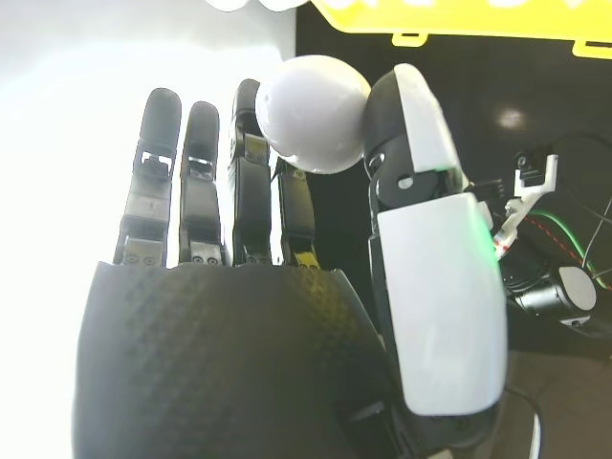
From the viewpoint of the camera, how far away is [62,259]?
28.1 cm

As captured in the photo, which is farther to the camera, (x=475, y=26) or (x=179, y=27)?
(x=179, y=27)

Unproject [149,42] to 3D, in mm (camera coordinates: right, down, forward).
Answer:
(-153, -189, 282)

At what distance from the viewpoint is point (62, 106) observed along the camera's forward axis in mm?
250

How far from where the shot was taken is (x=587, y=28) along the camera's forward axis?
0.176 m

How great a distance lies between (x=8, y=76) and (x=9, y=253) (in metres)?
0.147

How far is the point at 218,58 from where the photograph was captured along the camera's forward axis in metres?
0.335

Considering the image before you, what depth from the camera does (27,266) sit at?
265mm

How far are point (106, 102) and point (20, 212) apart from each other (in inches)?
4.84

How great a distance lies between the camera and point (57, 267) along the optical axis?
0.280 meters

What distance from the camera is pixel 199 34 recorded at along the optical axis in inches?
12.27

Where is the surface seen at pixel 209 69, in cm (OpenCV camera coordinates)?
(-11.0, -18.8, 33.2)

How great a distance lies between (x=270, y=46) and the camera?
1.222ft

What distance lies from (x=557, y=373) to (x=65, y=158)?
127.8 cm

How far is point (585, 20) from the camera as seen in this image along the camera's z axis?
17.3 centimetres

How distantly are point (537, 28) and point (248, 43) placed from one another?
0.291m

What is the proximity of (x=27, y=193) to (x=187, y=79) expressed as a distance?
18.6cm

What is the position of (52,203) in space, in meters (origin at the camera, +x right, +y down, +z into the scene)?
(-0.232, -0.032, 0.265)

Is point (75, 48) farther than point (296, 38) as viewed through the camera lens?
No

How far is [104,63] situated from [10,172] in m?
0.123
